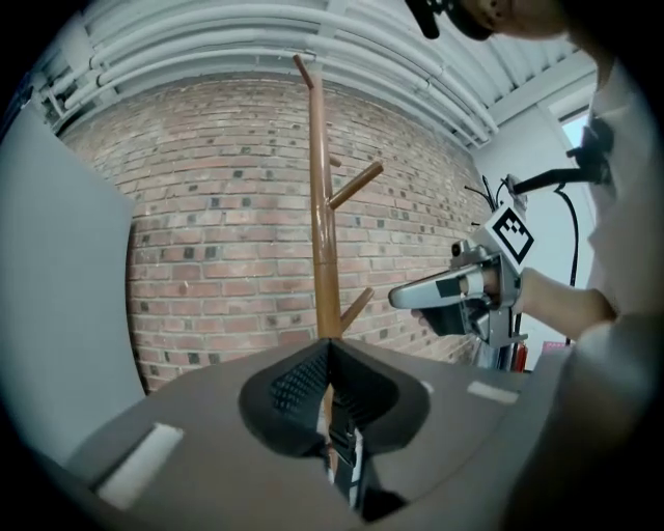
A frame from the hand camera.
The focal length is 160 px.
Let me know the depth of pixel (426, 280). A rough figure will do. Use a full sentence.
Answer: The camera is separated from pixel (426, 280) by 15 centimetres.
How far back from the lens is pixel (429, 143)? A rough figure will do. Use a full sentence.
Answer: Pixel (429, 143) sits 91 centimetres from the camera.
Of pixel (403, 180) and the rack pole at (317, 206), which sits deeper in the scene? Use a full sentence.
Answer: Of pixel (403, 180) and the rack pole at (317, 206), the more distant from the viewpoint is pixel (403, 180).
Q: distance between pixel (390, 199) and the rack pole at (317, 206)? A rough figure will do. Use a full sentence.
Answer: The distance separating pixel (390, 199) and the rack pole at (317, 206) is roughly 61 centimetres.
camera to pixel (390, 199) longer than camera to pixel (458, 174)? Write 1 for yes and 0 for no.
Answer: 0
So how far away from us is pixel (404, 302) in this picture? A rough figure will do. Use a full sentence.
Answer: The camera depth at pixel (404, 302) is 16 centimetres.
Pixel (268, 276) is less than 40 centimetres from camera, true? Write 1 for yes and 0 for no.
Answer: 0
